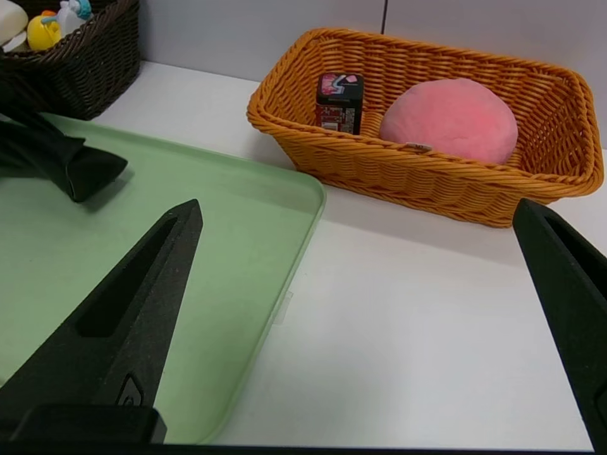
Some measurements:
Relative to the camera, the spot at (x=202, y=303) sits at a depth of 32.6 centimetres.
Relative to the camera, the spot at (x=431, y=299) sits at a depth of 32.8 centimetres.
Relative to the camera, the spot at (x=335, y=229) sits at a depth of 38.0 centimetres.
Relative to the camera, the spot at (x=482, y=408) sits at a depth of 27.0 centimetres.
Relative to the camera, the spot at (x=2, y=293) sits at a depth of 33.6 centimetres.
Relative to the camera, the spot at (x=559, y=404) sits at a depth of 27.1 centimetres.
The spot at (x=73, y=330) lies at roughly 7.8 centimetres from the camera.
